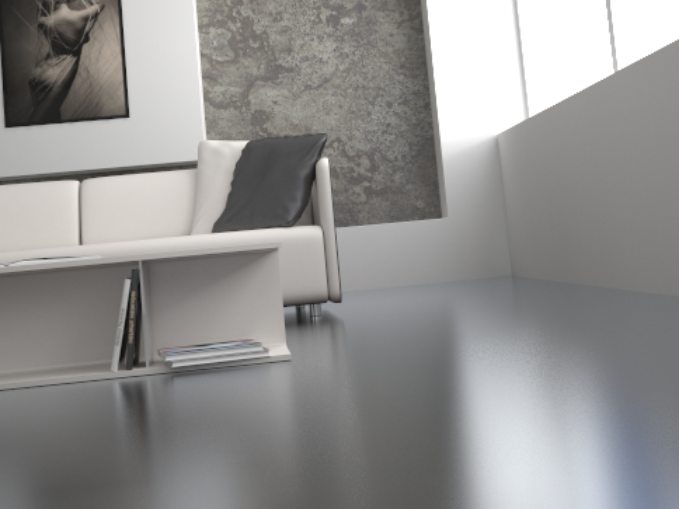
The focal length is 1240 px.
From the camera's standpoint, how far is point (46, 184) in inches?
227

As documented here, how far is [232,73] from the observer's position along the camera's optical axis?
7816 mm

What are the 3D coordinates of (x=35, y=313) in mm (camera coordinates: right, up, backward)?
(-858, -162, -3565)

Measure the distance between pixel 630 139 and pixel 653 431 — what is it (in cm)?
316

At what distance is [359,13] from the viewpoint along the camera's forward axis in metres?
7.85

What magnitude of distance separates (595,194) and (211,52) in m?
3.27

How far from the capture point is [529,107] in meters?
7.56

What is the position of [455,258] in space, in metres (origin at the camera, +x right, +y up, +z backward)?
(0.71, -0.02, -7.60)

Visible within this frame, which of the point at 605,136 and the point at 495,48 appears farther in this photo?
the point at 495,48

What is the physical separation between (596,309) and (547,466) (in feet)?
8.69

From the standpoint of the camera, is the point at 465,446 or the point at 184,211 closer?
the point at 465,446

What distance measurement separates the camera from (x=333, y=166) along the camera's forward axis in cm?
785

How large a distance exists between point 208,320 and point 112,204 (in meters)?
2.25

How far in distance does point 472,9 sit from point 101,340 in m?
4.65

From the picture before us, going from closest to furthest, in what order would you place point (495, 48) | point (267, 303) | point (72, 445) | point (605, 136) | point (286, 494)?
1. point (286, 494)
2. point (72, 445)
3. point (267, 303)
4. point (605, 136)
5. point (495, 48)

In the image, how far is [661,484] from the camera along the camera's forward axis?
1405 millimetres

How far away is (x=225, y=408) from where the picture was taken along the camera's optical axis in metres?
2.45

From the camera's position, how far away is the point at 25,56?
24.5 feet

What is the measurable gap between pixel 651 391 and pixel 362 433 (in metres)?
0.52

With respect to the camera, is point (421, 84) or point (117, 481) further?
point (421, 84)

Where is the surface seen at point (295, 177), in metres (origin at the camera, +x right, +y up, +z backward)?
(-0.19, 0.33, -5.30)

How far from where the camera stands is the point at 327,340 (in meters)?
3.92

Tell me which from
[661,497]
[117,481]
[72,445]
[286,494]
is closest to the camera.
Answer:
[661,497]
